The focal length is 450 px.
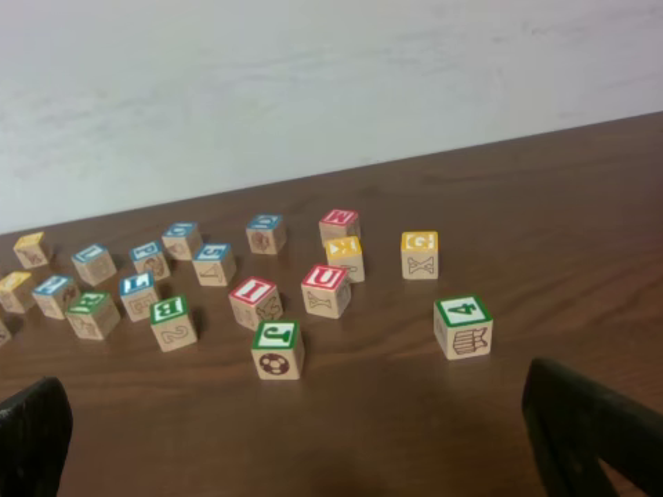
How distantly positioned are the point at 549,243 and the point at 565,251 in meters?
0.016

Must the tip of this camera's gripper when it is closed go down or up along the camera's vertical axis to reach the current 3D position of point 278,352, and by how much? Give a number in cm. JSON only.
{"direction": "down", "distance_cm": 3.7}

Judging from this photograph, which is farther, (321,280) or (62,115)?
(62,115)

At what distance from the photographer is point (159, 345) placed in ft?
1.191

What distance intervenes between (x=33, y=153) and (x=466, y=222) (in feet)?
1.787

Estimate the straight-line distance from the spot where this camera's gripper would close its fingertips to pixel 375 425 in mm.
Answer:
204

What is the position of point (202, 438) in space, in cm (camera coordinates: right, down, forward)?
(-8.4, 12.4, 28.5)

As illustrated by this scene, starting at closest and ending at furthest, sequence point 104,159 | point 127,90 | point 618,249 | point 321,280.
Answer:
point 321,280, point 618,249, point 127,90, point 104,159

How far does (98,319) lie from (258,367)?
0.534ft

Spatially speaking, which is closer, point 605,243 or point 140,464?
point 140,464

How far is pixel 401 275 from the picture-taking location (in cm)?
40.5

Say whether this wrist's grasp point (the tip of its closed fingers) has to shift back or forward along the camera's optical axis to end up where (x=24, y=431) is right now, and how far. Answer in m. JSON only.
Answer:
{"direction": "back", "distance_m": 0.021}

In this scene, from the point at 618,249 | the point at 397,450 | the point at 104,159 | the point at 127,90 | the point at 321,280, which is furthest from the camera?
the point at 104,159

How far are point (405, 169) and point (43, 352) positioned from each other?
1.513 ft

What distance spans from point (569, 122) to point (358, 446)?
552 mm

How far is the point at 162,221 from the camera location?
56.3 cm

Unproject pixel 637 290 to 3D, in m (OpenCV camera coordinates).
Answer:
(0.225, 0.031, 0.355)

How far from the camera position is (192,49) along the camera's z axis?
0.520 metres

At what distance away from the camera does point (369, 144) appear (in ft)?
2.002

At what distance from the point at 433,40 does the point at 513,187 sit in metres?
0.203

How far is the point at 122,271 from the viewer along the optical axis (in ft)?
1.548

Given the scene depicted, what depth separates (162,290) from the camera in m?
0.431

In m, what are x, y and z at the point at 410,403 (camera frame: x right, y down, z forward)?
(0.050, 0.099, 0.292)

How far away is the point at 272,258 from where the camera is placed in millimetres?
456

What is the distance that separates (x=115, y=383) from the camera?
33.3cm

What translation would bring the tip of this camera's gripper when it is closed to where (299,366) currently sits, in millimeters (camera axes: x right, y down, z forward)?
(-13, 50, 224)

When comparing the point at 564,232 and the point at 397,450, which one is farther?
the point at 564,232
